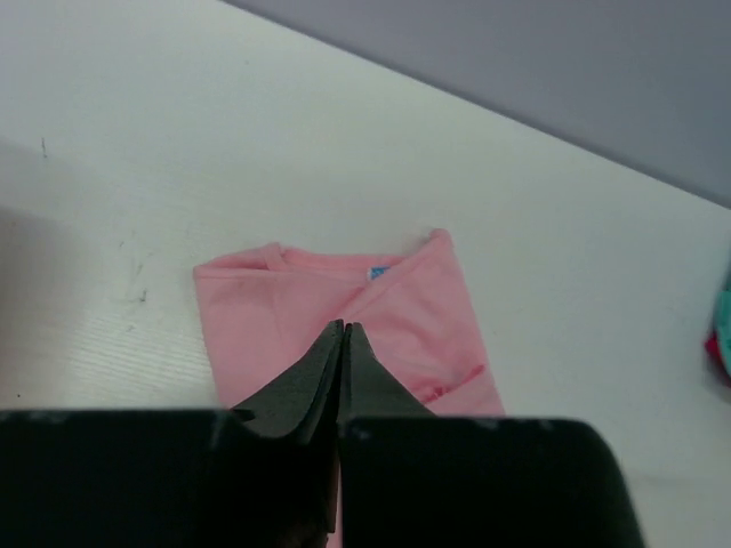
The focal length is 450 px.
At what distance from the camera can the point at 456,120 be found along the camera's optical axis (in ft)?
1.52

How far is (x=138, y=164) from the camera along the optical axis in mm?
348

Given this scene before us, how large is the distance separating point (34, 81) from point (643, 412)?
24.49 inches

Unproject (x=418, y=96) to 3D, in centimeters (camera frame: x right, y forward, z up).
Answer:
(5.6, 45.5, 18.6)

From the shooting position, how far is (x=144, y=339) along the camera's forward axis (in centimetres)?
32.1

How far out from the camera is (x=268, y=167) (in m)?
0.38

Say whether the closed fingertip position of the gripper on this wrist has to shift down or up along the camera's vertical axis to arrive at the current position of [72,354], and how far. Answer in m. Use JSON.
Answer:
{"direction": "down", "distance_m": 0.034}

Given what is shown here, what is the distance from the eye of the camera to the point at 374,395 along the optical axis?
85 mm

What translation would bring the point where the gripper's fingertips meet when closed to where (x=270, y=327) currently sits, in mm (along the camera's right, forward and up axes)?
(-68, 202, -20)

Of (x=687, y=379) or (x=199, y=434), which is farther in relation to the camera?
(x=687, y=379)

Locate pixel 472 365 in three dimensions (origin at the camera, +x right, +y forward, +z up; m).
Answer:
(0.098, 0.403, -0.078)

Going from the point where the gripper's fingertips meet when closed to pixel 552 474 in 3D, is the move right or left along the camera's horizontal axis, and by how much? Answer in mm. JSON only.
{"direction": "right", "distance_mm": 18}

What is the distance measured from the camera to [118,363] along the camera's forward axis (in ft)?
1.02

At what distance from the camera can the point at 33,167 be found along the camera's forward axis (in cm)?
32.2

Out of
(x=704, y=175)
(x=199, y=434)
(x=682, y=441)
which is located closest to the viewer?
(x=199, y=434)

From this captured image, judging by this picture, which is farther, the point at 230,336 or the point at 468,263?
the point at 468,263

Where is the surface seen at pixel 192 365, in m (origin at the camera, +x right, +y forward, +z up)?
(-0.125, 0.327, -0.063)

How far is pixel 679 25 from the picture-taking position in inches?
14.49

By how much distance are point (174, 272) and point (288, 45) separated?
240 mm

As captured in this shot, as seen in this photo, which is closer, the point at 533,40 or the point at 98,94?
the point at 98,94

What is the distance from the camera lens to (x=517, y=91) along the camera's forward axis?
46.8 cm

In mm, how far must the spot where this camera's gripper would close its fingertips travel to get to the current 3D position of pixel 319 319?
220

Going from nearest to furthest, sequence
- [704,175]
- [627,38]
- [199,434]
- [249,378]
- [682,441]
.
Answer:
[199,434] → [249,378] → [627,38] → [682,441] → [704,175]

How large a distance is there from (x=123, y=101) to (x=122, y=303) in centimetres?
16.4

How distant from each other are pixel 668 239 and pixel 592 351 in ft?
0.65

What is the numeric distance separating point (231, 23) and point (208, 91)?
77 mm

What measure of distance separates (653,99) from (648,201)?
0.440ft
